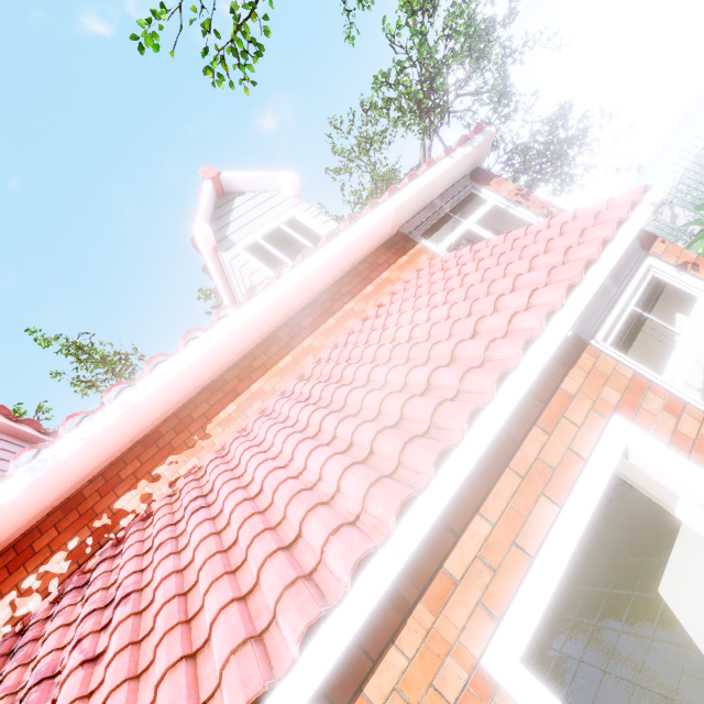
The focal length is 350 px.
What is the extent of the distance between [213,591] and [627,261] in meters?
4.12

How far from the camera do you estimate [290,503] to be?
2.40 meters

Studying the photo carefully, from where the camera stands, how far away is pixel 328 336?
5.23 meters

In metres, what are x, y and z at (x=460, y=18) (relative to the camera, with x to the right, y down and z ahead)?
(2.66, -8.21, 8.66)

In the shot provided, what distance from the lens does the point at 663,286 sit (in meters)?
3.24

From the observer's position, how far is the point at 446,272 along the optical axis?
15.4 ft

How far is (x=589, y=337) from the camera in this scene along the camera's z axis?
9.05 ft

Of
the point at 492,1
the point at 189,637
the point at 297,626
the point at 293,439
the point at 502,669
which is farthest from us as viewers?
the point at 492,1

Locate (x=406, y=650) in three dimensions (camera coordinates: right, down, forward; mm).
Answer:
(275, 1509, 1778)

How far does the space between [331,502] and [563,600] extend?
584cm

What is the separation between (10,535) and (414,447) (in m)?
4.50

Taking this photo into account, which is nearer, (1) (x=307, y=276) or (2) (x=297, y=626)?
(2) (x=297, y=626)

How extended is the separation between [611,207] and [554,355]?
74.2 inches

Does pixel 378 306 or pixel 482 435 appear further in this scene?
pixel 378 306

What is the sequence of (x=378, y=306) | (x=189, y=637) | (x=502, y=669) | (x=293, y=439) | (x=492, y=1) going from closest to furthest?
(x=502, y=669) → (x=189, y=637) → (x=293, y=439) → (x=378, y=306) → (x=492, y=1)

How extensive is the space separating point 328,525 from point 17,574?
13.0 feet

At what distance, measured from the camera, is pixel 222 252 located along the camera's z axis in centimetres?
602

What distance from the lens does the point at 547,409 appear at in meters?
2.46

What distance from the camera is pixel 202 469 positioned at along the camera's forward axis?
13.7ft

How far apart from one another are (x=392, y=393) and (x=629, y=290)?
87.7 inches

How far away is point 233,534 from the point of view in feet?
8.45

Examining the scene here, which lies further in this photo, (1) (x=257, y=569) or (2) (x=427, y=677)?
(1) (x=257, y=569)

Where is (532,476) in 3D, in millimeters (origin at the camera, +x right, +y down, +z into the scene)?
(1146, 790, 2229)
